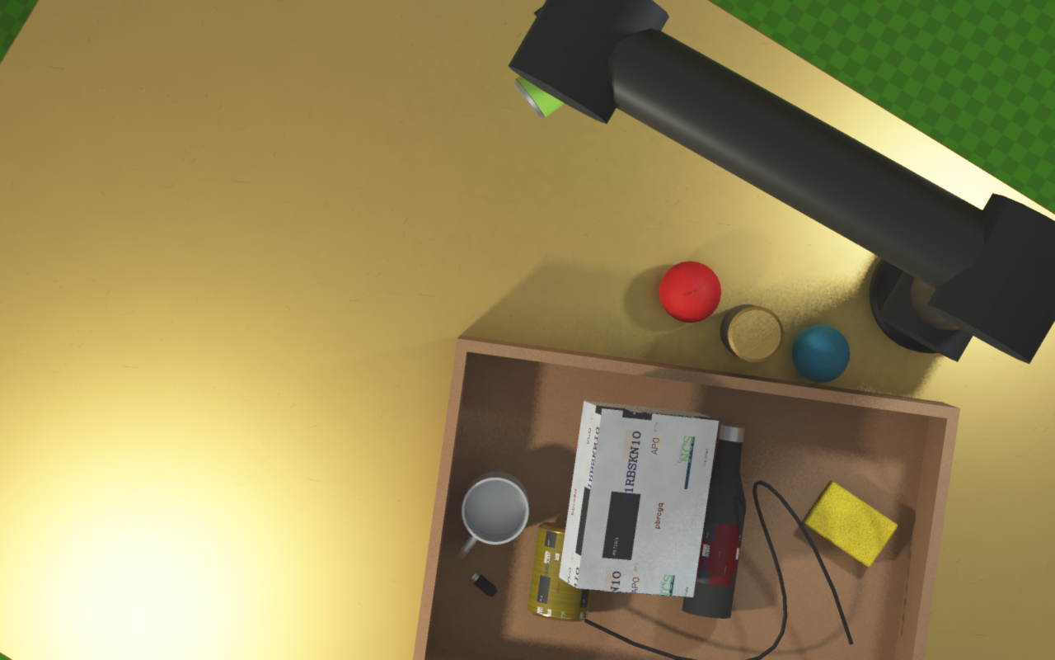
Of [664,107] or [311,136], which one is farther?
[311,136]

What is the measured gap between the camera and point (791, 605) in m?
2.829

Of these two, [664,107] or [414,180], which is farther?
[414,180]

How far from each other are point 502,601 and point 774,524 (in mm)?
349

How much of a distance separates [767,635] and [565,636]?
0.251 meters

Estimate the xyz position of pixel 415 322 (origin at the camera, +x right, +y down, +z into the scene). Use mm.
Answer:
(-138, -9, 2820)

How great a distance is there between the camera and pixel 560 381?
9.251ft

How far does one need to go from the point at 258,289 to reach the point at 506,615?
1.657ft

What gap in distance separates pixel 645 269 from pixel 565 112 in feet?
0.709

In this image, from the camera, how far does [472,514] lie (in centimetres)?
282.1

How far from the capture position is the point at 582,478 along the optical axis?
2664mm

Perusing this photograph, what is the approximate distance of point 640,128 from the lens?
9.227ft

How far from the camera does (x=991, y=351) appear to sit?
2.821m

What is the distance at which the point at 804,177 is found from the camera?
2.117 meters

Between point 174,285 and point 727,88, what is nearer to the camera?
point 727,88

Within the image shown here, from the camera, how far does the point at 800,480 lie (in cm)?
282.3

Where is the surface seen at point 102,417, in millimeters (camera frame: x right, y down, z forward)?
(-524, 107, 2825)
